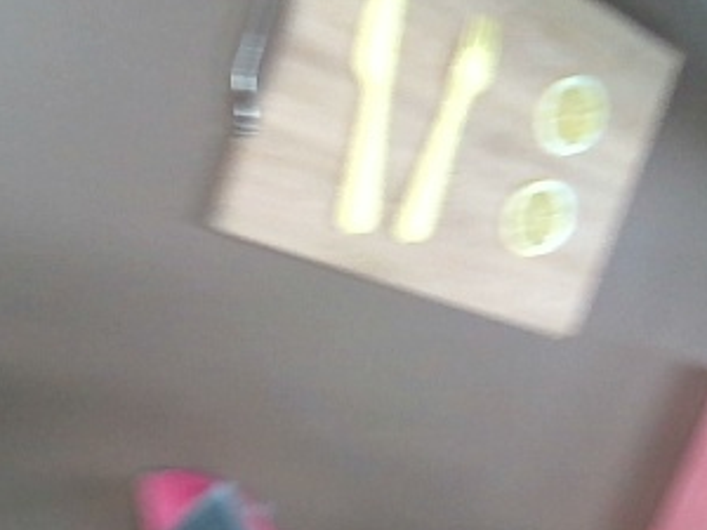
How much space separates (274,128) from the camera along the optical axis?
0.57 metres

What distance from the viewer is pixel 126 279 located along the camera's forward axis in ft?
1.83

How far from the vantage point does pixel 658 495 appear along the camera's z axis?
2.976 ft

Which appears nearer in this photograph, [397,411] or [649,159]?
[397,411]

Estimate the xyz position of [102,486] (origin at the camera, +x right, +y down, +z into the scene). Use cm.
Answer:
(-16.4, 14.4, 58.0)

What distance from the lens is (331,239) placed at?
0.61 metres

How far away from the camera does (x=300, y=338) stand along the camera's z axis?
2.063 ft

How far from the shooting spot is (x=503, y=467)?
77.5cm

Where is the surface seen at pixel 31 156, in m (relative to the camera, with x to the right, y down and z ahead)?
(-0.182, -0.061, 0.518)

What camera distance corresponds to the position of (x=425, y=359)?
697 mm

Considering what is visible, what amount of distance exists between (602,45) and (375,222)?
226 mm

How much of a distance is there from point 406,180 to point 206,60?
15.9cm

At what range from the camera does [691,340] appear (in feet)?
2.87

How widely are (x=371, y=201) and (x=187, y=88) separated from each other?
14.4 centimetres

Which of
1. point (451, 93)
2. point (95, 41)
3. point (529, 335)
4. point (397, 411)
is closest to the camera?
point (95, 41)

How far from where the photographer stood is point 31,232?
0.53 meters

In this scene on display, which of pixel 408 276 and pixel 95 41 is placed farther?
pixel 408 276

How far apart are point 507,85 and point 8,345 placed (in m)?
0.38

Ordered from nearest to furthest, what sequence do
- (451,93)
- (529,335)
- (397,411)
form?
(451,93) < (397,411) < (529,335)

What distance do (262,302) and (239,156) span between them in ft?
0.33

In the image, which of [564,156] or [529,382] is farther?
[529,382]

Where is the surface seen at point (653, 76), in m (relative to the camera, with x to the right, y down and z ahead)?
(0.234, -0.145, 0.737)

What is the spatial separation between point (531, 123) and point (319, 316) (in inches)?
8.26
